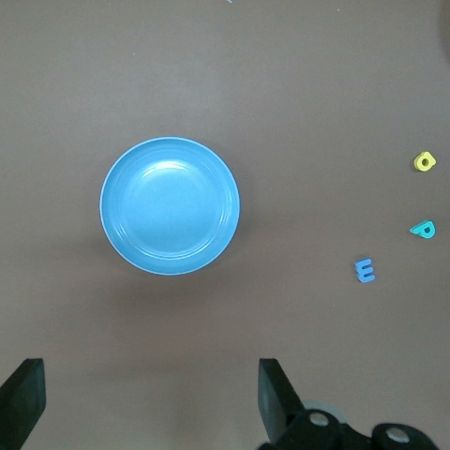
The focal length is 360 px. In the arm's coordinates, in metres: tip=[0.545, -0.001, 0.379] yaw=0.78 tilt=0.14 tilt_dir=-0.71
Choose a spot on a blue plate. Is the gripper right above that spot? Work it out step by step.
Blue plate: pixel (169, 202)
Going straight down, the gripper lands at: (165, 213)
Gap right in the picture ≈ 0.006 m
Gap up in the picture ≈ 0.016 m
Picture right, in the arm's axes = (cos(yaw), sin(yaw)) = (cos(0.78), sin(0.78)) = (0.711, 0.703)
Picture up, in the arm's axes = (-sin(yaw), cos(yaw)) = (-0.703, 0.711)
Move = gap right × picture right + gap up × picture up = 0.006 × (0.711, 0.703) + 0.016 × (-0.703, 0.711) = (-0.007, 0.016) m
New position = tip + move = (0.545, -0.001) + (-0.007, 0.016) = (0.538, 0.015) m
Length of the move = √((-0.007)² + 0.016²) = 0.017 m
Lined up (within 0.02 m)? 0.017 < 0.02, so yes
